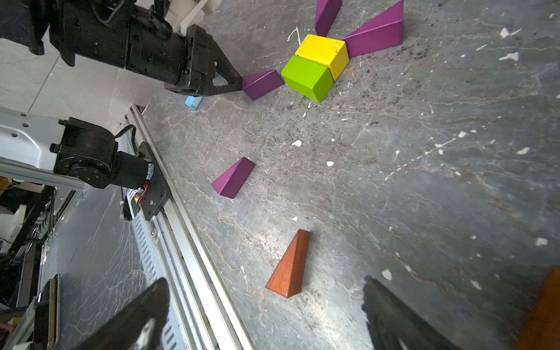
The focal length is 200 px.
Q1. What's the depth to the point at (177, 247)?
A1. Approximately 0.316 metres.

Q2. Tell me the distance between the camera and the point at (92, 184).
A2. The point at (92, 184) sits about 0.321 metres away.

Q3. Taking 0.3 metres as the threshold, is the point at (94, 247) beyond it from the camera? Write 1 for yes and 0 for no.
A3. 1

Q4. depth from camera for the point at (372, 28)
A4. Depth: 0.218 metres.

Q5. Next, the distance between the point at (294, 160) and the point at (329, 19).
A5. That's roughly 0.194 metres.

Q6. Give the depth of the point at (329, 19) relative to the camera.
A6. Looks like 0.277 metres.

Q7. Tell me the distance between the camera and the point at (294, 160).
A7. 0.252 metres or so.

